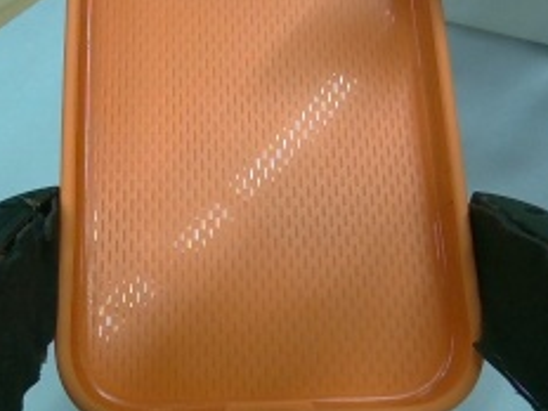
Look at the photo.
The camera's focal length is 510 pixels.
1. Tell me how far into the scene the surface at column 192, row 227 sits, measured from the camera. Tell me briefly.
9.5 centimetres or so.
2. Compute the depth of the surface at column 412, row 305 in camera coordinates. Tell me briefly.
9.5 centimetres or so.
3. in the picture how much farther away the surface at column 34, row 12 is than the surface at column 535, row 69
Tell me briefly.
By about 10.3 centimetres.
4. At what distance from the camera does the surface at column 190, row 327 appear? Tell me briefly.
The depth is 9.2 centimetres.
